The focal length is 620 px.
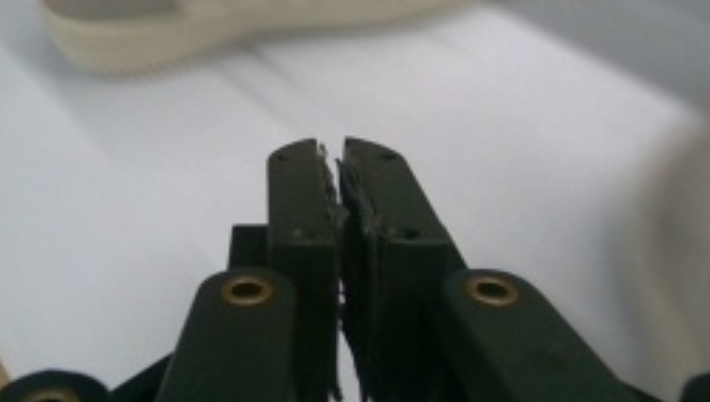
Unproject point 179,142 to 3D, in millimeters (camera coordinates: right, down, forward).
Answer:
(-52, -17, 178)

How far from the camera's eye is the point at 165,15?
0.18 metres

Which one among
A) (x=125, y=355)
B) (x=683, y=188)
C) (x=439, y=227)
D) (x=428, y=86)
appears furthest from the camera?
(x=428, y=86)

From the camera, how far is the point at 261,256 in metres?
0.09

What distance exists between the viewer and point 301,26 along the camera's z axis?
0.20 meters

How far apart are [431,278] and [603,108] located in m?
0.13

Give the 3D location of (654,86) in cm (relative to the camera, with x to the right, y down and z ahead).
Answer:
(8.7, -3.4, 19.0)

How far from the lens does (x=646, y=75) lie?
193mm

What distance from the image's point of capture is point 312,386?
79 millimetres

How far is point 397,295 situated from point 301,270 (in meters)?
0.01

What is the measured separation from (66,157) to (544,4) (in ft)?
0.54

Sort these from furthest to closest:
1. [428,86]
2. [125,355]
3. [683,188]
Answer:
[428,86]
[683,188]
[125,355]

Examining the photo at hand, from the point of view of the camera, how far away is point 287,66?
195 millimetres

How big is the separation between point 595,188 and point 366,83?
7.1cm

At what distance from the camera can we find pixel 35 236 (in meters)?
0.16

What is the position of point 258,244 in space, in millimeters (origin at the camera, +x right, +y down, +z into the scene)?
(-14, 6, 87)

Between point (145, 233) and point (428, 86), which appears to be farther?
point (428, 86)

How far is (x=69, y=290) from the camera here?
15.2 cm

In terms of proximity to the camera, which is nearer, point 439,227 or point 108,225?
point 439,227

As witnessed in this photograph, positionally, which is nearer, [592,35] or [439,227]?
[439,227]

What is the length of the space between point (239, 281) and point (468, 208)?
4.10 inches

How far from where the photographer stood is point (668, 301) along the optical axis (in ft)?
0.50

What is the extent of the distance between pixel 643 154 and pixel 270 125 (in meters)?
0.10
